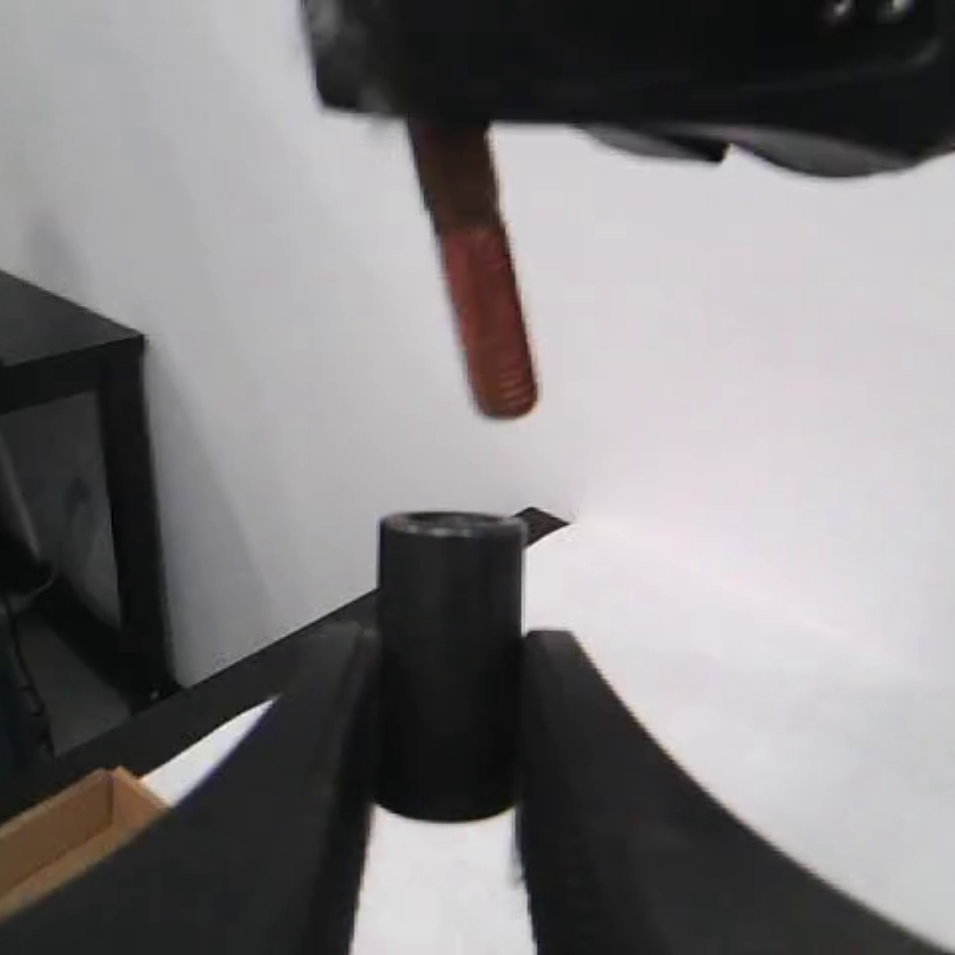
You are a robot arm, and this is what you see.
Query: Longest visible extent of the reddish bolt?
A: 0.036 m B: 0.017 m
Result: A: 0.036 m
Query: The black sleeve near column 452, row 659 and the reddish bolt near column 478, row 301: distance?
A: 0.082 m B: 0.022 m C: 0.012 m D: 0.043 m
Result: D: 0.043 m
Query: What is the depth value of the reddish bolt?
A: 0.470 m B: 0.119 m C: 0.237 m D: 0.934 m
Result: B: 0.119 m
